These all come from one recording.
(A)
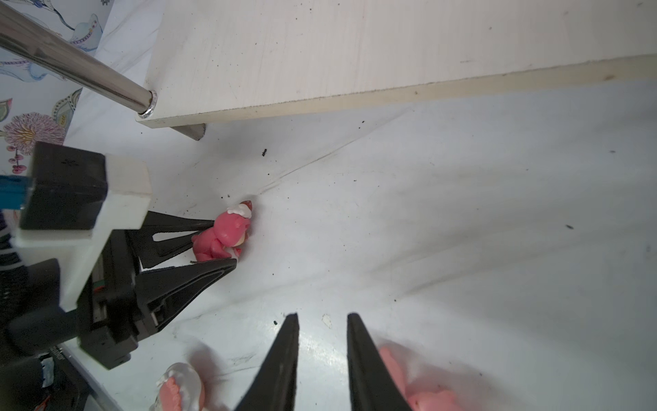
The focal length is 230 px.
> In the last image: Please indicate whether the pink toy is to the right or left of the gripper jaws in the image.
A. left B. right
A
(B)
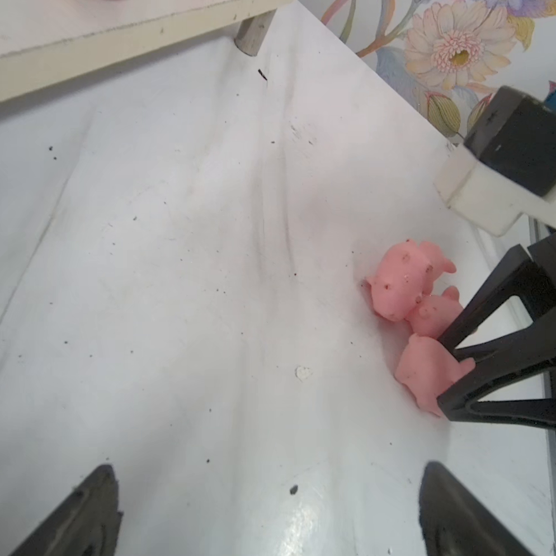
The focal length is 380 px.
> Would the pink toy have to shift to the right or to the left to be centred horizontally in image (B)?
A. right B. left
B
